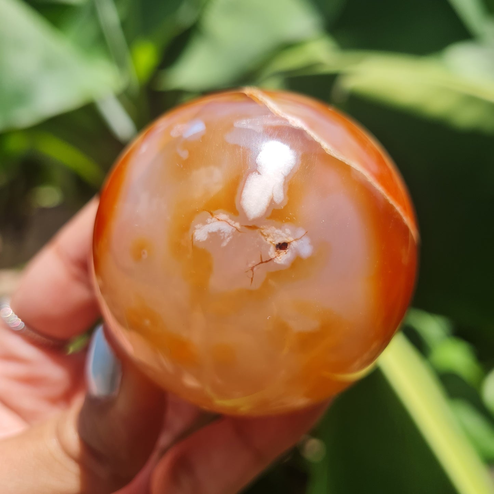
**Question:** In this picture, how far from the camera is point (343,259)?
A: 6 cm
B: 13 cm
**Answer:** B: 13 cm

**Question:** Between the carnelian gemstone sphere seen at (254,251) and point (377,421), what's closest to the camera?
A: point (377,421)
B: the carnelian gemstone sphere seen at (254,251)
**Answer:** B: the carnelian gemstone sphere seen at (254,251)

**Question:** Which is nearer to us in this shot, point (103,225) or point (447,109)?
A: point (103,225)
B: point (447,109)
**Answer:** A: point (103,225)

**Question:** Between the carnelian gemstone sphere seen at (254,251) and point (447,109), how far is it?
A: 2 cm
B: 3 cm
C: 9 cm
D: 5 cm
**Answer:** C: 9 cm

**Question:** What distance separates point (103,225) from point (377,421)?
A: 9 cm
B: 5 cm
**Answer:** A: 9 cm

